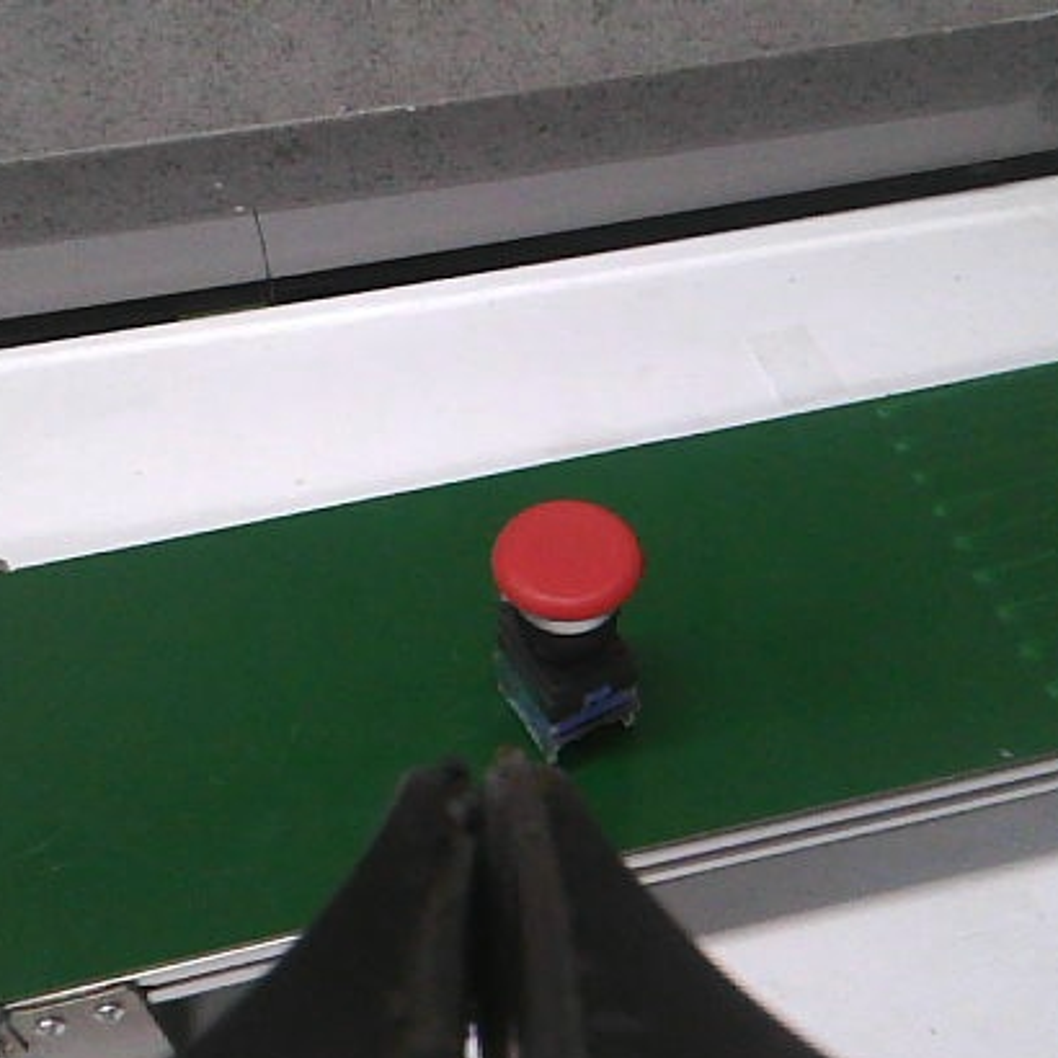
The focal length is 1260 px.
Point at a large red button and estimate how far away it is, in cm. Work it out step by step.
Location: (566, 556)
Endpoints: (491, 561), (641, 561)
Span in the image = 641 − 491 = 150 px
Actual span ≈ 3.8 cm
Distance from the camera = focal length × actual span / span in the image = 1260 × 3.8 / 150 = 31.9 cm
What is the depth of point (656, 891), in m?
0.404
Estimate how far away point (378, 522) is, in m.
0.424
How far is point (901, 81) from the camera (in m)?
0.561
